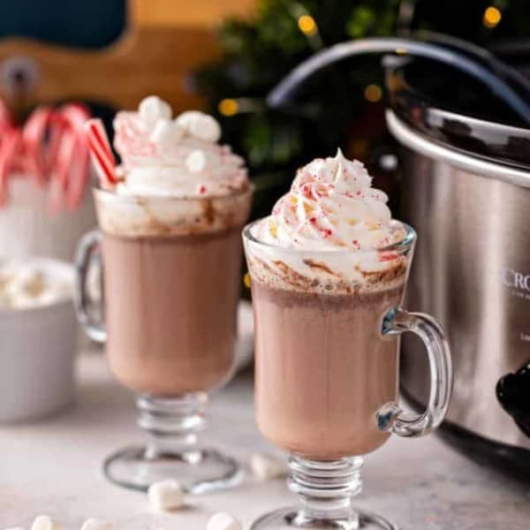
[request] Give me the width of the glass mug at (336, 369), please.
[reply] 89 mm.
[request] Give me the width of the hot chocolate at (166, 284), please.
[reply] 81 mm.
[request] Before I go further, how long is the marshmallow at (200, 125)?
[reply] 23 mm.
